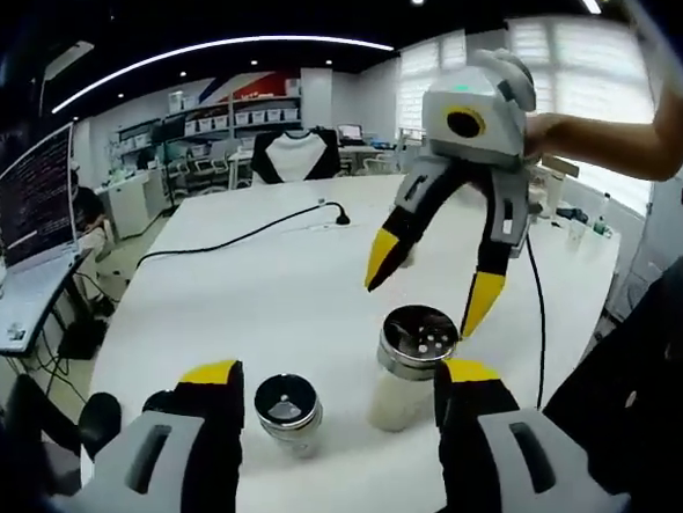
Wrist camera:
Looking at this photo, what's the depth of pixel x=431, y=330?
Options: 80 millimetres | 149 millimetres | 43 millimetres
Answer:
149 millimetres
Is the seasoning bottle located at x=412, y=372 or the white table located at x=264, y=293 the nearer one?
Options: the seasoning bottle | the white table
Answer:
the seasoning bottle
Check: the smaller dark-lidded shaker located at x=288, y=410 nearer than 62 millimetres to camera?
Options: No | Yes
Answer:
No
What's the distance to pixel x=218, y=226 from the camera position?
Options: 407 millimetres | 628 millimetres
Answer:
628 millimetres
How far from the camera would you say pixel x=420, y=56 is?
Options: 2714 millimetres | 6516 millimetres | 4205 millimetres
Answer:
2714 millimetres
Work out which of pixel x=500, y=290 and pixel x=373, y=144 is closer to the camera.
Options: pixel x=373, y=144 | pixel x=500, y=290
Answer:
pixel x=500, y=290
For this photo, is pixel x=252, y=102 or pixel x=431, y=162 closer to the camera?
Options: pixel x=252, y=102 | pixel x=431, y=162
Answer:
pixel x=431, y=162
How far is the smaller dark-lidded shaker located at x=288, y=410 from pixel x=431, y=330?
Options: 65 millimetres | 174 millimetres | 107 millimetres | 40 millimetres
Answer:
107 millimetres
